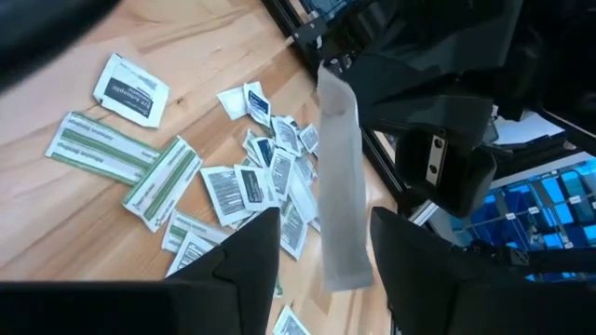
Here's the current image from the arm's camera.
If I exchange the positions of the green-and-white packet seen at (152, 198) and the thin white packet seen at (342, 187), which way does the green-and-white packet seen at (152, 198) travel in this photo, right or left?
Right.

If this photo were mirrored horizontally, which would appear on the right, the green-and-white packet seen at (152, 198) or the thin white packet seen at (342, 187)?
The green-and-white packet.

